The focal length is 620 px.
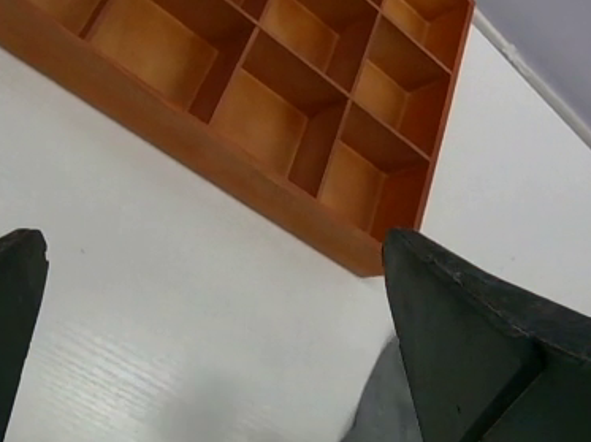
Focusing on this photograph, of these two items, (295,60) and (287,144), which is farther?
(287,144)

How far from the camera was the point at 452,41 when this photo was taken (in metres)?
0.510

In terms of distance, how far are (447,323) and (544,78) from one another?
2.041ft

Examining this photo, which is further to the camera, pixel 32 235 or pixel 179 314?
pixel 179 314

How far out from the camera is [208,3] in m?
0.369

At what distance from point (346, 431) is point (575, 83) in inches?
18.46

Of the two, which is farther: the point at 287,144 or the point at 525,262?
the point at 525,262

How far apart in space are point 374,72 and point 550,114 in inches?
10.05

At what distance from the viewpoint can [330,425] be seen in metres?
0.424

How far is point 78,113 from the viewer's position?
0.346m

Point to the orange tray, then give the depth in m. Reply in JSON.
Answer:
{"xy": [138, 102], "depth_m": 0.336}

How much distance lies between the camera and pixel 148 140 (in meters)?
0.367

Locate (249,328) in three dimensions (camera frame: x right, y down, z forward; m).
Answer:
(-0.030, 0.067, 0.397)

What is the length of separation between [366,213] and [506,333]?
376 mm

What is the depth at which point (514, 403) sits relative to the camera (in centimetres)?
8.8

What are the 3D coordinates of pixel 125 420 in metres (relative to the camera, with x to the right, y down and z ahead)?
(-0.093, 0.109, 0.340)

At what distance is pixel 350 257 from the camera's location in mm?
436

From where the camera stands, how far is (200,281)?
1.247ft
